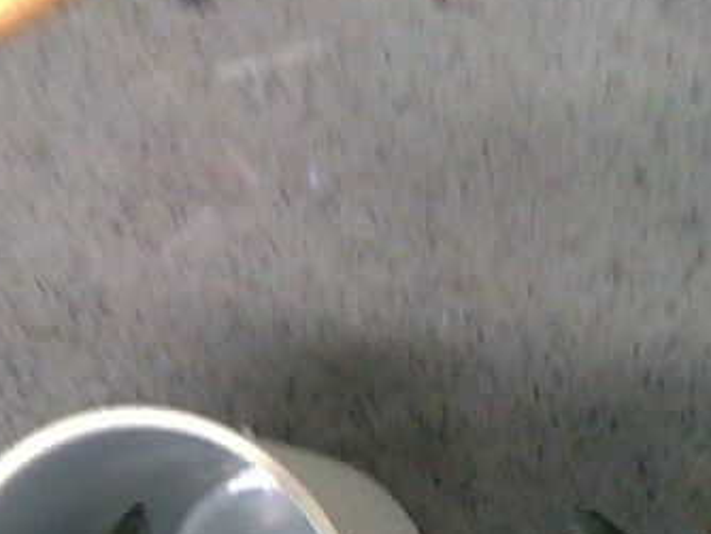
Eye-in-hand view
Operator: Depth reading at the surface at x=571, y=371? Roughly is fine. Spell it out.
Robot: eight inches
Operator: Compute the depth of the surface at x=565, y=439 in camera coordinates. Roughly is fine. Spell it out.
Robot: eight inches
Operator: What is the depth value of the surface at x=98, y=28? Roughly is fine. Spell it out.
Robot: eleven inches
